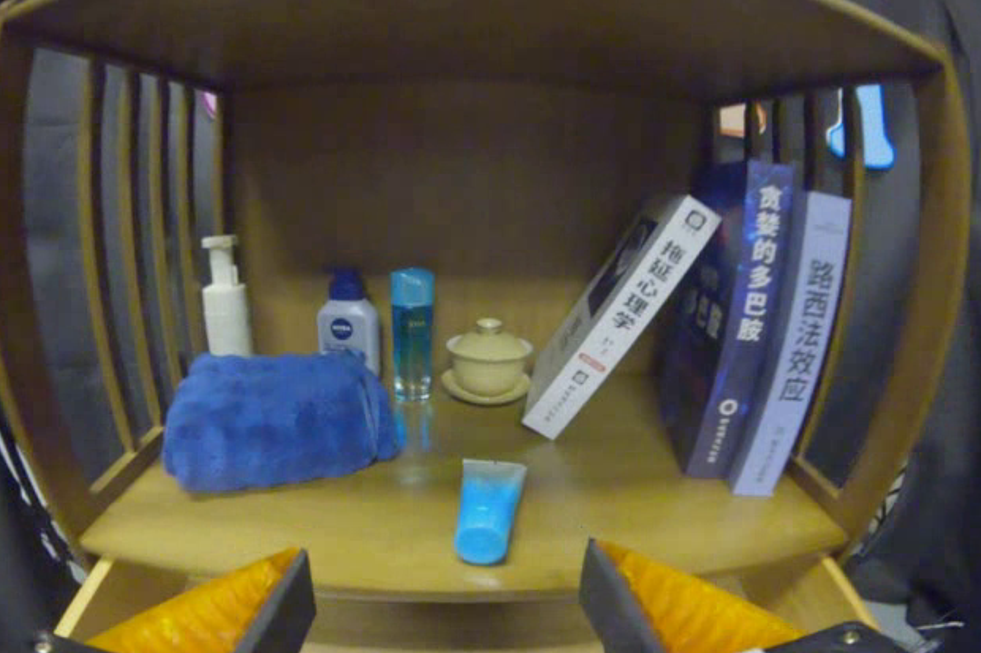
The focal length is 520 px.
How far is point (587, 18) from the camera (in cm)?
26.8
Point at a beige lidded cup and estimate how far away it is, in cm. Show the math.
Position in the image: (488, 362)
Opposite edges: (448, 354), (527, 370)
Span in the image = sqrt((527 - 448)^2 + (370 - 354)^2) = 81 px
Real span ≈ 7.6 cm
Depth = focal length * real span / span in the image = 520 * 7.6 / 81 = 48.8 cm
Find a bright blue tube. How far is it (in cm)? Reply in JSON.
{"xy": [489, 509], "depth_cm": 29.1}
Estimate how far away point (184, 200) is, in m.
0.41
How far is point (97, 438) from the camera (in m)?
0.59
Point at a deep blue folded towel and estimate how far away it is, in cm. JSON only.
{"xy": [280, 421], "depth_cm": 34.6}
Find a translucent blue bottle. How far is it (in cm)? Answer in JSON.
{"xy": [412, 331], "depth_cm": 48.8}
